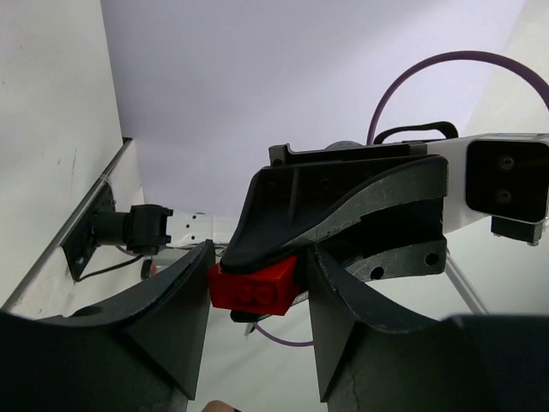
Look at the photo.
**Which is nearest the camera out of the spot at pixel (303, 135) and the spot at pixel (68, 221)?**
the spot at pixel (68, 221)

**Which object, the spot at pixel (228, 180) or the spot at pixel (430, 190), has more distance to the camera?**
The spot at pixel (228, 180) sits farther back.

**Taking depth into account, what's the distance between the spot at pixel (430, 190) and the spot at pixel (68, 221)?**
Approximately 54.7 cm.

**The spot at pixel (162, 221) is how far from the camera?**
Looks like 58.4 cm.

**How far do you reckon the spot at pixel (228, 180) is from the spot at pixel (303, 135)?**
They're about 22.9 cm apart.

